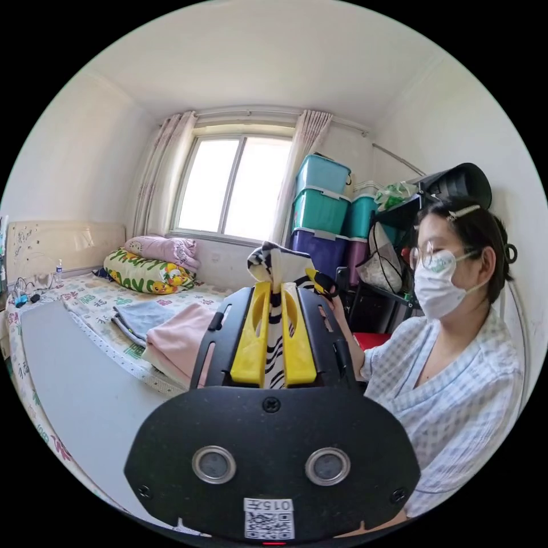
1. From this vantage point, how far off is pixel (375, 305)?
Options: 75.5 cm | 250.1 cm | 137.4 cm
137.4 cm
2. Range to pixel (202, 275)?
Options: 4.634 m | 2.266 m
2.266 m
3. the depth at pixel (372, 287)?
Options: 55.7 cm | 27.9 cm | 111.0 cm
111.0 cm
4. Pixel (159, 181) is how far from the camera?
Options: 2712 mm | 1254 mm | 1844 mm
1844 mm
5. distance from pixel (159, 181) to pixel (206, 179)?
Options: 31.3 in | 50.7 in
31.3 in
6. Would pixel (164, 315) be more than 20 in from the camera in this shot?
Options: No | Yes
Yes
